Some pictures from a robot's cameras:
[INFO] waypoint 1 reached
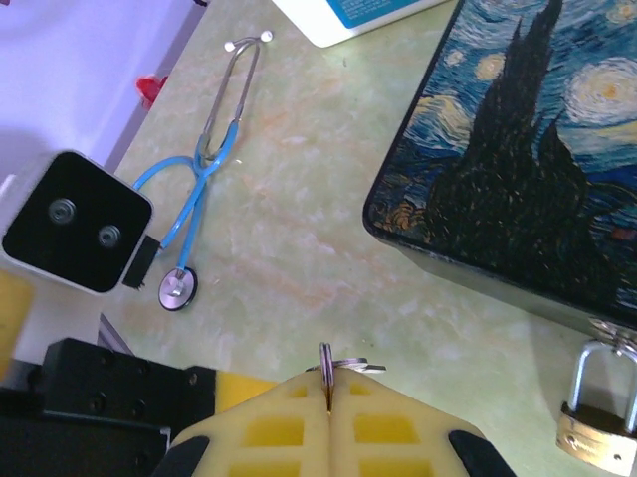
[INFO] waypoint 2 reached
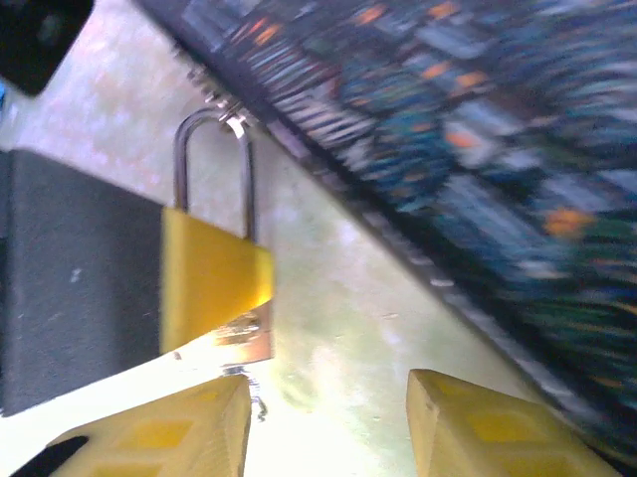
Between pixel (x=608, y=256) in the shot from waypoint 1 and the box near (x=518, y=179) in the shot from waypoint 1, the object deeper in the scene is the box near (x=518, y=179) in the shot from waypoint 1.
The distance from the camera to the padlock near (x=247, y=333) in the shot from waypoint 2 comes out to 11.9 cm.
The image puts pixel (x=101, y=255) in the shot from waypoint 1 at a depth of 14.1 cm.
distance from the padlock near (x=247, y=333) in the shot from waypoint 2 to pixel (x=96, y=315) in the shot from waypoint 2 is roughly 4.4 cm
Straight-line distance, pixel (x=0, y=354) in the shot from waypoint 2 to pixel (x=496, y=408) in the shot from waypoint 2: 10.3 cm.
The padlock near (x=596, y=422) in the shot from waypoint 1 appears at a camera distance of 17.4 cm.
